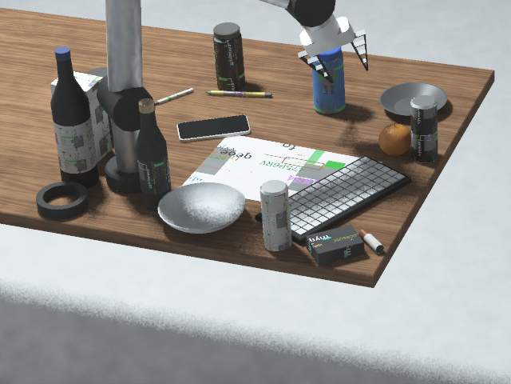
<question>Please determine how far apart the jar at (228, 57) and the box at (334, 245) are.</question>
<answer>around 0.7 m</answer>
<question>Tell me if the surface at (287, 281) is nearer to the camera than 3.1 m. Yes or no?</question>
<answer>no</answer>
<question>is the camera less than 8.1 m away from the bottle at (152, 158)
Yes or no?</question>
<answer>yes</answer>
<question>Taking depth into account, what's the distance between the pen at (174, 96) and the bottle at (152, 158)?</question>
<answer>around 0.5 m</answer>
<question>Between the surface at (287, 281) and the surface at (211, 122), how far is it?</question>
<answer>around 1.2 m</answer>
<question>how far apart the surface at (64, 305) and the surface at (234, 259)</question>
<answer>around 1.5 m</answer>
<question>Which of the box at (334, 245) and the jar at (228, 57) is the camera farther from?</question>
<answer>the jar</answer>
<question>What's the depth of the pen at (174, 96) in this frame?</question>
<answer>around 4.1 m</answer>
